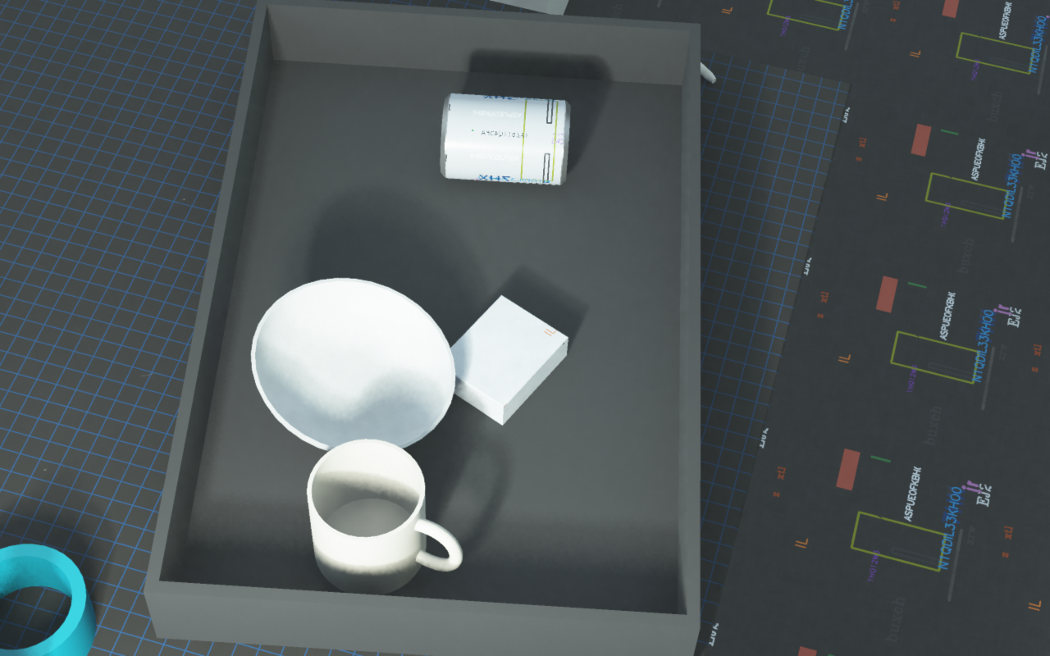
The can @ <504, 138> and the box @ <505, 358> sit about 0.21 meters from each other.
The range from the camera to the can @ <504, 138> is 1.61 meters.
The depth of the bowl @ <352, 364> is 1.50 meters.
The Euclidean distance from the bowl @ <352, 364> to the point at <653, 481> measures 0.26 meters.
The point at <792, 131> and the mug @ <372, 507> sit about 0.55 meters from each other.
The camera sees the point at <272, 9> at a depth of 1.69 meters.
For the point at <792, 131> versus the mug @ <372, 507>, the deeper object is the point at <792, 131>.
